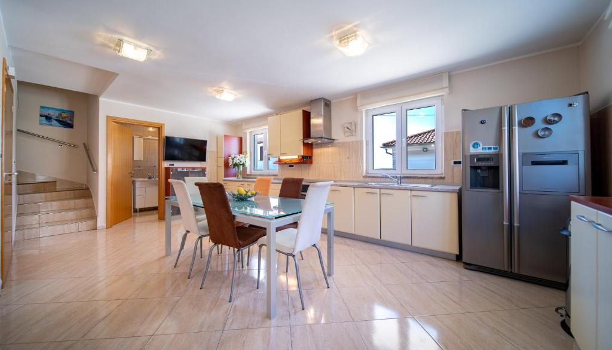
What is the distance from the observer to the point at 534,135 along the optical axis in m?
1.97

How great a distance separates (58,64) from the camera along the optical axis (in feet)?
9.34

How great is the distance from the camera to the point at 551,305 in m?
1.68

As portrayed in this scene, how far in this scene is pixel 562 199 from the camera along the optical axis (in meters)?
1.85

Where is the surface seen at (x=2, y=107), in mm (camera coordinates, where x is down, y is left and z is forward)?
(-592, 2675, 1958)

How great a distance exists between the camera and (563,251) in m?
1.86

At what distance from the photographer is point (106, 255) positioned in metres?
2.66

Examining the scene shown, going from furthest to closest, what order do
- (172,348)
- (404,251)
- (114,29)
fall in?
(404,251)
(114,29)
(172,348)

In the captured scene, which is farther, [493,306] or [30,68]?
[30,68]

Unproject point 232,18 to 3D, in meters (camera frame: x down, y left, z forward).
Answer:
(-1.33, 0.63, 1.89)

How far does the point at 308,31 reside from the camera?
6.73 feet

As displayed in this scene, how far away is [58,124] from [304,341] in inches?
238

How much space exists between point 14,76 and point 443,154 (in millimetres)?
4897

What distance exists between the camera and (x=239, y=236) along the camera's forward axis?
194 cm

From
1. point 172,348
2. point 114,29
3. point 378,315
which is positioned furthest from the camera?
point 114,29

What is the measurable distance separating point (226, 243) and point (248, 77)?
2298 millimetres

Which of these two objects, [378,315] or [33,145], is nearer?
[378,315]

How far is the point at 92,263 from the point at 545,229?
447cm

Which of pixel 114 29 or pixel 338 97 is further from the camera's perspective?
pixel 338 97

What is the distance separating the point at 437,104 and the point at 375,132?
95 cm

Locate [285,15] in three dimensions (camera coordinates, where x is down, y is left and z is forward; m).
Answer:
(-1.33, 0.17, 1.84)

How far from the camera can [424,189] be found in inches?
103

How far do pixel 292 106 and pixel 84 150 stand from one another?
14.5 feet
